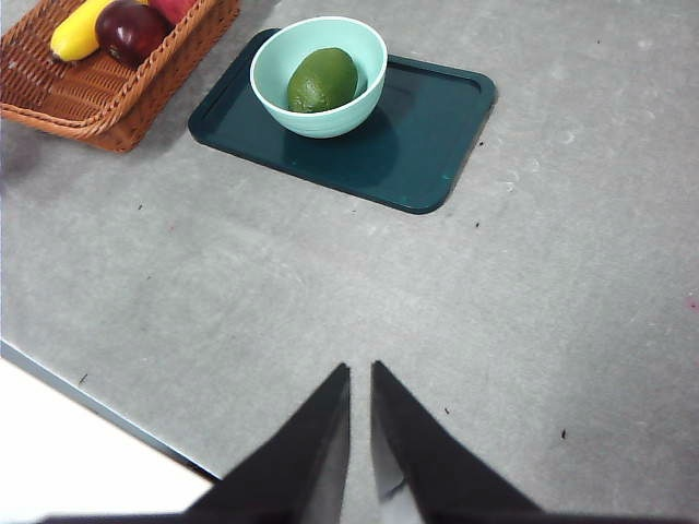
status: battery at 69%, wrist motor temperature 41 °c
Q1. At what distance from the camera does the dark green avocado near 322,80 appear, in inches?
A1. 16.1 inches.

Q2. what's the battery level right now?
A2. it's at 69%

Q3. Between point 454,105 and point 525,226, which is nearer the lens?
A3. Point 525,226.

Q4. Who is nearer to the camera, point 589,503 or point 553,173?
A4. Point 589,503.

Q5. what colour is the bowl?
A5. the bowl is a pale mint green.

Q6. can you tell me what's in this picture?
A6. a gripper is over a grey tabletop with a green fruit in a bowl on a dark tray, and a wicker basket of fruit in the corner.

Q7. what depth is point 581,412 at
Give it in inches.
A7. 12.7 inches.

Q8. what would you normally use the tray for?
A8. carrying or serving food and dishes

